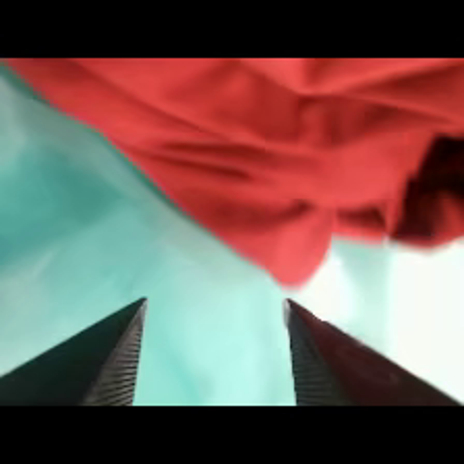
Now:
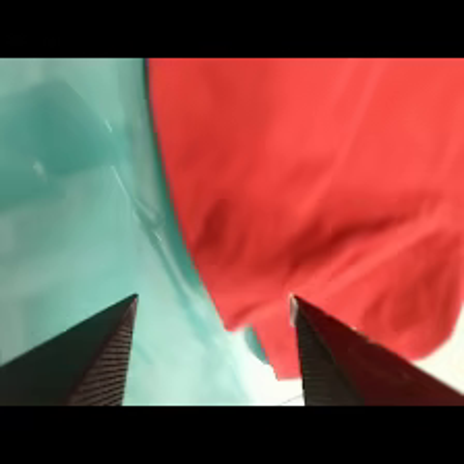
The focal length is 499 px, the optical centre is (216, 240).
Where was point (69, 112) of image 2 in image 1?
out of view
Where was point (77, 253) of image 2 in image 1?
out of view
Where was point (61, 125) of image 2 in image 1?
out of view
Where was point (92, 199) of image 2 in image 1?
out of view
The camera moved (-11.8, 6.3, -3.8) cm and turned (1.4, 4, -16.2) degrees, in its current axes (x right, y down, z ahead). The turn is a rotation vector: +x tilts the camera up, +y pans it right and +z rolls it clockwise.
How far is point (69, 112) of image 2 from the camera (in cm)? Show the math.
Same point in image 1: out of view, so can't triangulate
Depth by eye ~ 20.3 cm
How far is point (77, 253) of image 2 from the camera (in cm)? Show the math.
Same point in image 1: out of view, so can't triangulate
Depth by eye ~ 22.9 cm
